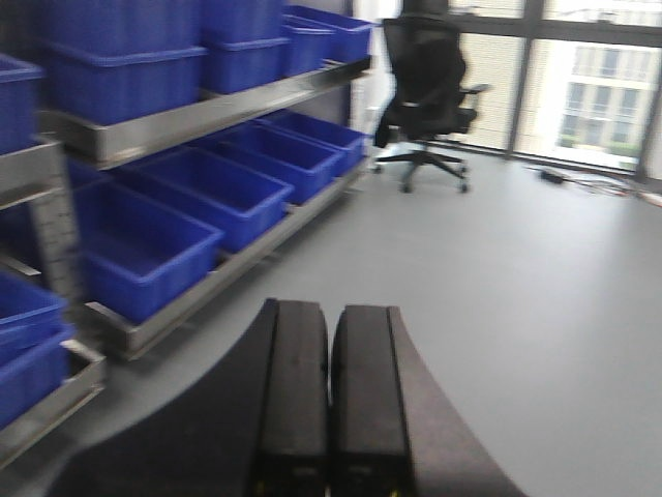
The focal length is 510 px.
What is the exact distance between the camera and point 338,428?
0.273 feet

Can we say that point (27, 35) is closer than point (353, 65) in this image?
Yes

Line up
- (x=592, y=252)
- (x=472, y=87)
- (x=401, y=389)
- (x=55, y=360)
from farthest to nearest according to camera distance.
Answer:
(x=472, y=87) → (x=592, y=252) → (x=55, y=360) → (x=401, y=389)

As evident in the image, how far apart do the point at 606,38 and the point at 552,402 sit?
2.619 m

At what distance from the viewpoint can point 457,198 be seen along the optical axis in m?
2.862

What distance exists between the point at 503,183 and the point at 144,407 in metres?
2.410

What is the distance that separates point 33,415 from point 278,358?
1.194m

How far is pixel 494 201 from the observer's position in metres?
2.825

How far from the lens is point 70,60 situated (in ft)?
3.759

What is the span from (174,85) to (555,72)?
283.7 centimetres

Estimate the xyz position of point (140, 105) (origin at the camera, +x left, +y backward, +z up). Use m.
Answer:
(0.434, -1.234, 0.292)

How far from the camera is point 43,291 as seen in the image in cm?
111.1

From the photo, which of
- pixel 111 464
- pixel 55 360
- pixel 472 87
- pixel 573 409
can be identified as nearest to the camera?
pixel 111 464

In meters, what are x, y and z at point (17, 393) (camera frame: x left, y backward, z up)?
(0.615, -1.042, -0.339)

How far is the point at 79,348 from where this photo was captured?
1207mm

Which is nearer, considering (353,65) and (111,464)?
(111,464)

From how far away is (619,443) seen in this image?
1336 millimetres

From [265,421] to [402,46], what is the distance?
9.209 ft

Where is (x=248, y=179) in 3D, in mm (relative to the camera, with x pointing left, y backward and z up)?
(276, -1964, 180)

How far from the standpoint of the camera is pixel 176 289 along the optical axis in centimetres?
141.7

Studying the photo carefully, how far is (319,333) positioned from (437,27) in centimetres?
280.0

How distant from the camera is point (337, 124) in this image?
263.1 cm

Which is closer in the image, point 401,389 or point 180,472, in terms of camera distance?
point 180,472
